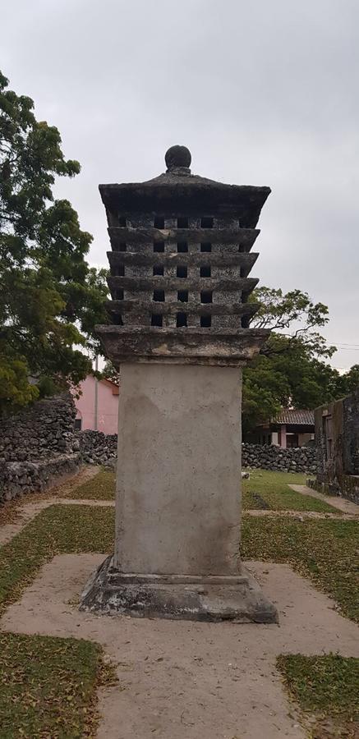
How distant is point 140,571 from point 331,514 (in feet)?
29.7

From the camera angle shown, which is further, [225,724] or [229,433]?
[229,433]

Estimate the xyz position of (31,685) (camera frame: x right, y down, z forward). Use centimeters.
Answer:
(-98, 210, 365)

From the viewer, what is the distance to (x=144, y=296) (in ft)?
18.7

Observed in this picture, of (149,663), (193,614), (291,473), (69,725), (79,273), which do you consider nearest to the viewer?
(69,725)

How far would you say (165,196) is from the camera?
5785 mm

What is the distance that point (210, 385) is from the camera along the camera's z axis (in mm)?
5496

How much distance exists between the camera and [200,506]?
5367 millimetres

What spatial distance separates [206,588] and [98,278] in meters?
11.3

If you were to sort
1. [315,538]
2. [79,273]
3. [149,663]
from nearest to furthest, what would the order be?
[149,663] < [315,538] < [79,273]

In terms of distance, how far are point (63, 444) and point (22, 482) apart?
8.26 m

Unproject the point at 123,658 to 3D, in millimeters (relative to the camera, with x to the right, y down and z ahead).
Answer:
(-423, 2186, 4168)

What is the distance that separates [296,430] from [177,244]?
29.3 metres

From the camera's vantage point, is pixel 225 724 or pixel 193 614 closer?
pixel 225 724

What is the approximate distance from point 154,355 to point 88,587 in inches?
95.4

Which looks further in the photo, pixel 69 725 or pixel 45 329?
pixel 45 329

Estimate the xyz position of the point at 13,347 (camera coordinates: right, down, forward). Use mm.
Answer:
(-3335, -437, 11062)

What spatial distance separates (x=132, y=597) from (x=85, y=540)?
400 cm

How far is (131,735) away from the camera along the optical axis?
3164mm

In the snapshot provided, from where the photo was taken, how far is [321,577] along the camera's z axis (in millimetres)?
6930

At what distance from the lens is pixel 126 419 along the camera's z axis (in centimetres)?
544

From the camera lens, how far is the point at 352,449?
664 inches

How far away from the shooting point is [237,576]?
17.4 ft
